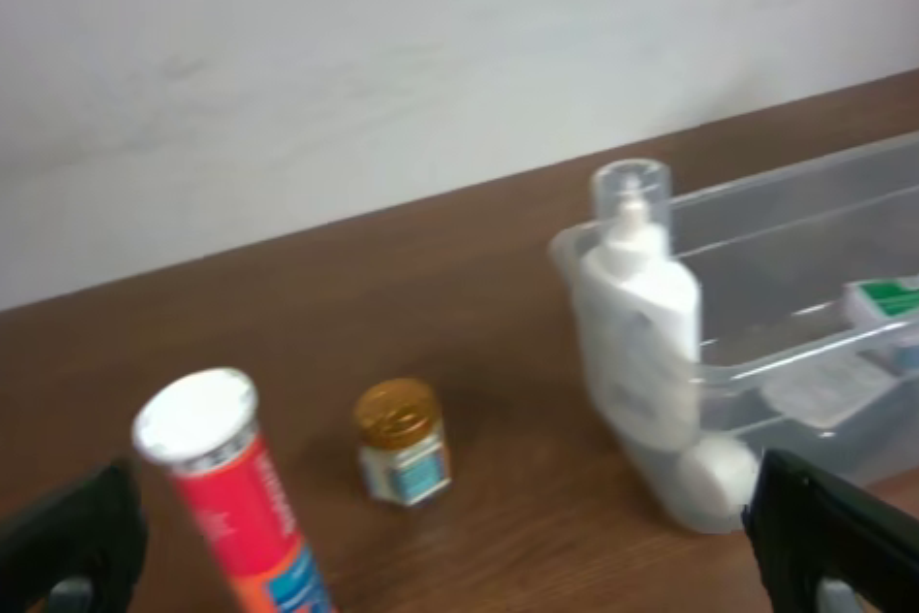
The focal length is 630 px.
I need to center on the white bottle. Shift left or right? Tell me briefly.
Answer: Compared with the jaws, the white bottle is off to the right.
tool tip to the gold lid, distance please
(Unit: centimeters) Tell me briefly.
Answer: The gold lid sits 20.7 cm from the gripper's fingertips.
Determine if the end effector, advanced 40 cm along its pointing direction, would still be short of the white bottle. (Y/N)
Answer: N
